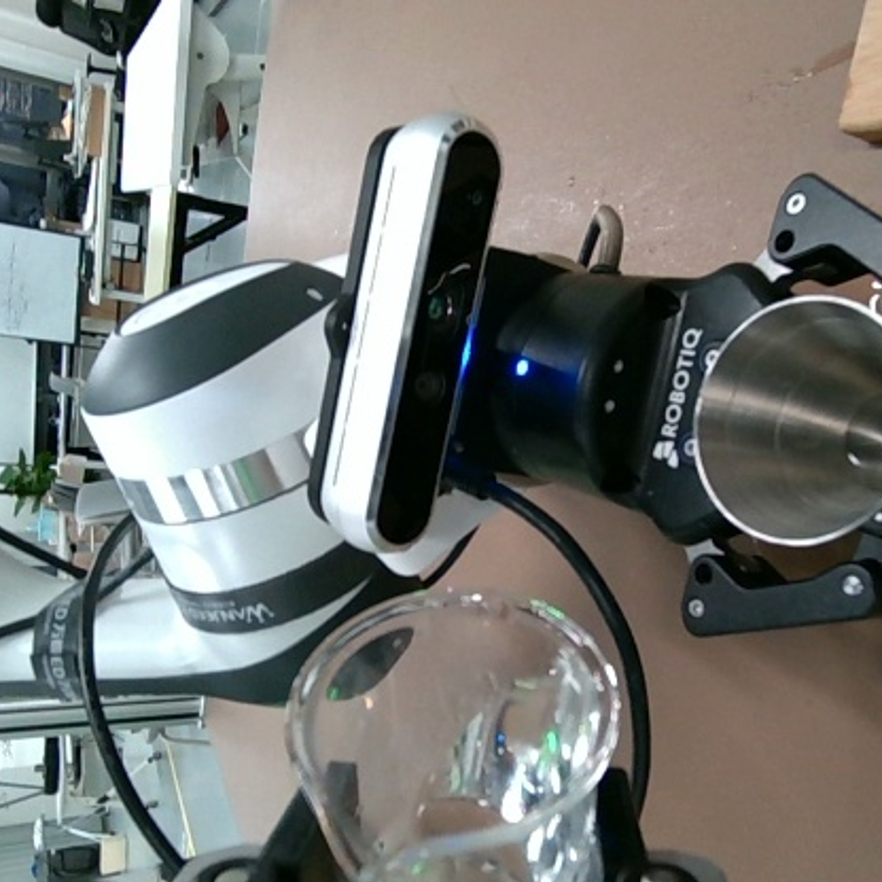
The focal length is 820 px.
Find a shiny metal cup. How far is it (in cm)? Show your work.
Pixel: (810, 403)
Endpoints: (743, 529), (873, 313)
Apparent size = sqrt((873 - 743)**2 + (529 - 313)**2) = 252 px
True size ~ 5.2 cm
Distance from the camera = focal length * true size / apparent size = 820 * 5.2 / 252 = 16.9 cm
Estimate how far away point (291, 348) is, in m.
0.23
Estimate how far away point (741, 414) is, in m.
0.18
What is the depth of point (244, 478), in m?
0.23
